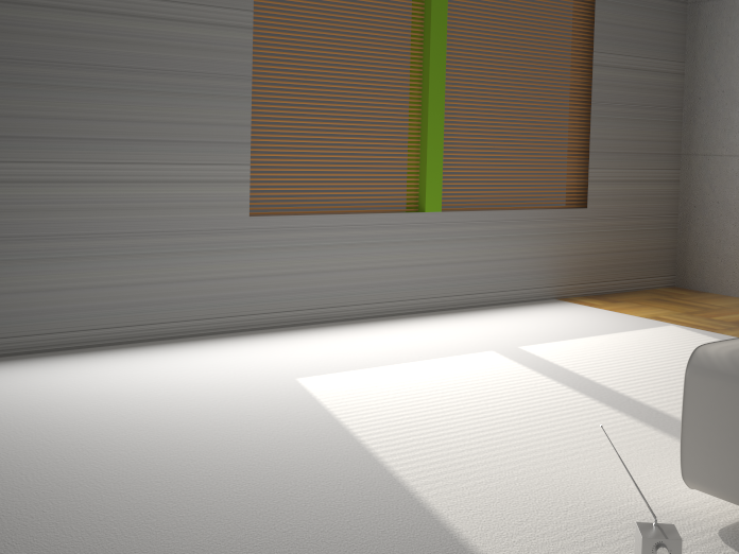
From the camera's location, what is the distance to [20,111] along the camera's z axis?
462 centimetres

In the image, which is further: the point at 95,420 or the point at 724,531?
the point at 95,420

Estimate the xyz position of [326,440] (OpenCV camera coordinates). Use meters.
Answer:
(-0.16, 0.60, 3.55)

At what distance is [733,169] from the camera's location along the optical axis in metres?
7.11

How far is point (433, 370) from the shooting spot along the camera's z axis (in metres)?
4.64

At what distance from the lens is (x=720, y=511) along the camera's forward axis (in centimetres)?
293

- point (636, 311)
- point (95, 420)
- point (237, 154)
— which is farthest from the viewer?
point (636, 311)

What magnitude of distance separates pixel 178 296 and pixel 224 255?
0.34m

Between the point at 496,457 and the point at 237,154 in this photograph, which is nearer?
the point at 496,457

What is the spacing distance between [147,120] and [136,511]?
2.65 metres

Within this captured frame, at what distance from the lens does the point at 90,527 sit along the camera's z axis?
275 cm

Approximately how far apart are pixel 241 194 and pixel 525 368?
1.88 meters

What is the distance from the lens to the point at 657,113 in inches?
287

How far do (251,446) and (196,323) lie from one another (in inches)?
76.5

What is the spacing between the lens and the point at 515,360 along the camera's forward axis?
4903mm

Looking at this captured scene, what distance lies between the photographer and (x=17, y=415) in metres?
3.79

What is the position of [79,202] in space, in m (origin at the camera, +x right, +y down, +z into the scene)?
(-1.48, -0.39, 4.85)

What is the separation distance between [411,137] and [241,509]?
147 inches

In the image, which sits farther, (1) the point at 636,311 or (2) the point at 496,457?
(1) the point at 636,311

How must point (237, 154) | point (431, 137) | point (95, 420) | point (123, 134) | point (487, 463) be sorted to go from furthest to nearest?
point (431, 137)
point (237, 154)
point (123, 134)
point (95, 420)
point (487, 463)

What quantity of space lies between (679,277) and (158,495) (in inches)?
222

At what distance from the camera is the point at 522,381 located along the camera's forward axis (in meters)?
4.47

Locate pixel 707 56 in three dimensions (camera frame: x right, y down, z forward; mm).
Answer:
(2678, -1739, 7212)
